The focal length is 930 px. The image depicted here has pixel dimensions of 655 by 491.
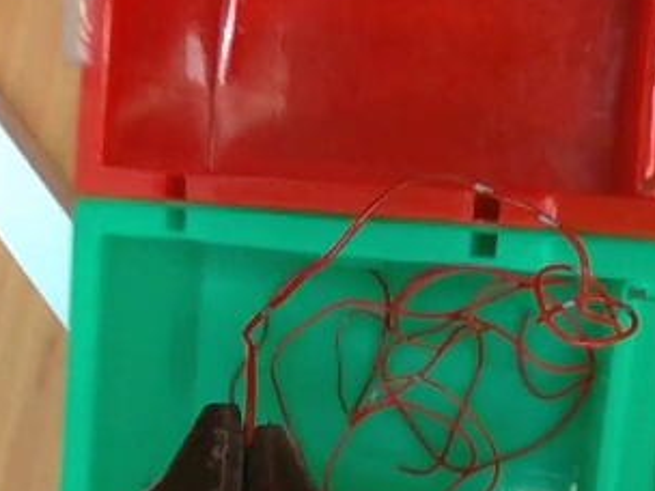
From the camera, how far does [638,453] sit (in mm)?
273

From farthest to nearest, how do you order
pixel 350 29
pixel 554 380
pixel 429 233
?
pixel 350 29 → pixel 554 380 → pixel 429 233

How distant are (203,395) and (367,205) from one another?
129 millimetres

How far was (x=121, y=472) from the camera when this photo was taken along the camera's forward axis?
29.7 centimetres

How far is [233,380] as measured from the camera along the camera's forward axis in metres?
0.344

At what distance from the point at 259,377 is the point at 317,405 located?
2.4cm

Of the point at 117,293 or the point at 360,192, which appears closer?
the point at 360,192

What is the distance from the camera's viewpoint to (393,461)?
32.7 centimetres

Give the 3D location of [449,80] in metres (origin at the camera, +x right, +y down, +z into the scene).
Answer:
(0.040, -0.055, 0.325)

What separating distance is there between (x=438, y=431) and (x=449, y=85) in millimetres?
119

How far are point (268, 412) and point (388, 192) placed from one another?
12.2 cm

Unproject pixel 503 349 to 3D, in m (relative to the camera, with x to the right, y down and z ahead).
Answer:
(0.059, 0.036, 0.318)

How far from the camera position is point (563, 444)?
0.312 meters

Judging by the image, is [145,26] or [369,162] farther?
[369,162]

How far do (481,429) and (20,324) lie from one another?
0.192 metres

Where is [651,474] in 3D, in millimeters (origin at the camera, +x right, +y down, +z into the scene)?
(94, 68, 276)

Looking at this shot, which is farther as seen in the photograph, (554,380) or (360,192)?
(554,380)

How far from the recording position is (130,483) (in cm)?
30.3

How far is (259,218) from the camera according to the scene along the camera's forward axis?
26.4cm

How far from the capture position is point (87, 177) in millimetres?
278

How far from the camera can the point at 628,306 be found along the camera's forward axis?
0.877 ft

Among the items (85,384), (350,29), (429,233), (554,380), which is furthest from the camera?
(350,29)

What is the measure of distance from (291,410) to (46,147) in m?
0.146
